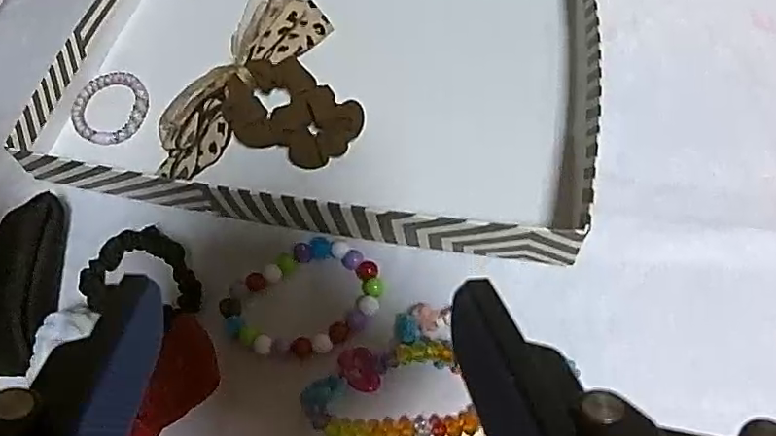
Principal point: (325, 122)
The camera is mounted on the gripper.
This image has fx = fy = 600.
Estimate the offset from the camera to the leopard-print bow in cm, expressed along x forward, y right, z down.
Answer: (34.6, -1.2, -6.4)
